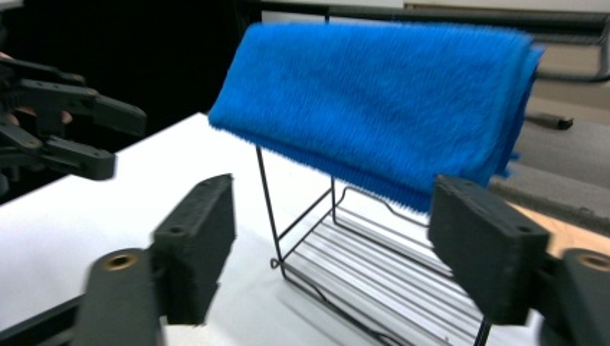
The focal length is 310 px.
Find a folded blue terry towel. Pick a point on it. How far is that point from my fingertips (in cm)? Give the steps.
Where the fingertips would meet: at (329, 196), depth: about 11.2 cm
Folded blue terry towel: at (381, 108), depth: about 13.9 cm
Forward = object depth - fingertip depth = 13.9 - 11.2 = 2.7 cm
Right of the fingertips: about 2.6 cm
Down from the fingertips: about -3.7 cm
Distance = sqrt(forward^2 + right^2 + down^2) = sqrt(2.7^2 + 2.6^2 + (-3.7)^2) = 5.3 cm
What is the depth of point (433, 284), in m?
0.341
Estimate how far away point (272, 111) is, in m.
0.174
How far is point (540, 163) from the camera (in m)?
1.434
